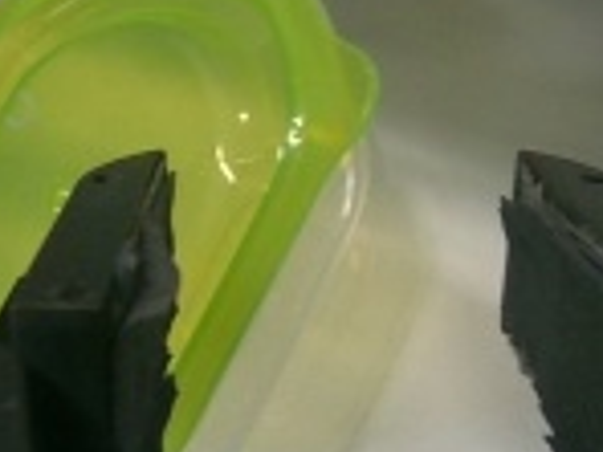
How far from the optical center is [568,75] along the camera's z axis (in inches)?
6.39

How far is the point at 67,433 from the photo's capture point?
2.83 inches

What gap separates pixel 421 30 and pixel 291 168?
107 millimetres

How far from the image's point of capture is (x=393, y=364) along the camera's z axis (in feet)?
0.540

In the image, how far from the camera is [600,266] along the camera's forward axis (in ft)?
0.277

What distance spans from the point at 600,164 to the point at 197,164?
2.99 inches

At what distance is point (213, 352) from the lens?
9.3 centimetres

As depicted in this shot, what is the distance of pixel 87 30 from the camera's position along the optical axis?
15.4cm

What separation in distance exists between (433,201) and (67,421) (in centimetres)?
11.1

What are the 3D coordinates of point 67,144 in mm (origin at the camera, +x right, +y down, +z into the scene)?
(-41, -14, 153)

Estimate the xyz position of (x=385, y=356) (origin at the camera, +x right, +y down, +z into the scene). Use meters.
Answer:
(0.015, 0.024, 0.166)

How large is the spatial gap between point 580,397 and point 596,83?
0.084 metres

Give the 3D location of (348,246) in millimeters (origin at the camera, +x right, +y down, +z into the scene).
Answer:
(9, 4, 179)

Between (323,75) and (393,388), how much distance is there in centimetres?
8.6

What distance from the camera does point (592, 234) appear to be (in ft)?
0.286

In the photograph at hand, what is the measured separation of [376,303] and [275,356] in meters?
0.024

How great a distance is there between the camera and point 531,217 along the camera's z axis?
101 mm

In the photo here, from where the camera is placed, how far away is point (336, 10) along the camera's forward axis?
0.670 feet
